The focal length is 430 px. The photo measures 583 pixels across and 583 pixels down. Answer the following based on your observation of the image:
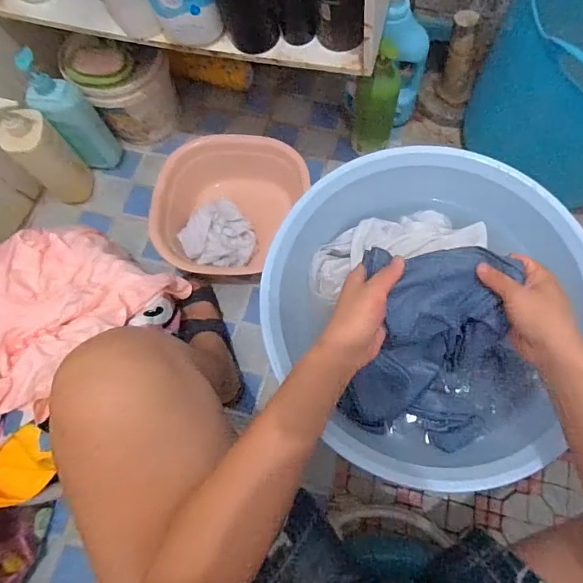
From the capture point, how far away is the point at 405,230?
1.877 ft

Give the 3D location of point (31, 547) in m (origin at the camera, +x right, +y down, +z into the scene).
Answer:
(-0.371, 0.367, 0.724)

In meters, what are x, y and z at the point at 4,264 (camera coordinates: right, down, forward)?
(-0.430, -0.047, 0.717)

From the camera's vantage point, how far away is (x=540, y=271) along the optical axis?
0.398m

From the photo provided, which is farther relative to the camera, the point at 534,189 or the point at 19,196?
the point at 19,196

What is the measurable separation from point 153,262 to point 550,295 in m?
0.712

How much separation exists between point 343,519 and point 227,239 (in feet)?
1.606

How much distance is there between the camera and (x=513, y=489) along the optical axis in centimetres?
70.7

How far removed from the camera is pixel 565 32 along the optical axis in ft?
2.328

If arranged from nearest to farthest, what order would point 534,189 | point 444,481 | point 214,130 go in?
1. point 444,481
2. point 534,189
3. point 214,130

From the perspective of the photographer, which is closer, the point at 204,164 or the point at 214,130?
the point at 204,164

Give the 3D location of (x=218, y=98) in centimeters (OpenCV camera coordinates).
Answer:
(-16.3, -44.4, 97.9)

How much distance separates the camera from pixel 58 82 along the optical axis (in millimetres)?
766

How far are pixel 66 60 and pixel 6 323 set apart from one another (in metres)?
0.472

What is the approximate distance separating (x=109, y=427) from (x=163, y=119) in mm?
745

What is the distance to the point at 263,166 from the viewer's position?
32.06 inches

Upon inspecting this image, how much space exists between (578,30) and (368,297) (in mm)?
741

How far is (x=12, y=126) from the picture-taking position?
72.5 centimetres

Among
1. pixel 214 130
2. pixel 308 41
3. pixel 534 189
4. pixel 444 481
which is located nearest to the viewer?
pixel 444 481

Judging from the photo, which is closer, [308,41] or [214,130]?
[308,41]

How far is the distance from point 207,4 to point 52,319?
1.593 ft

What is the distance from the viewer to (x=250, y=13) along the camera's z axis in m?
0.553

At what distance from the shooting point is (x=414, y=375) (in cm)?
53.0
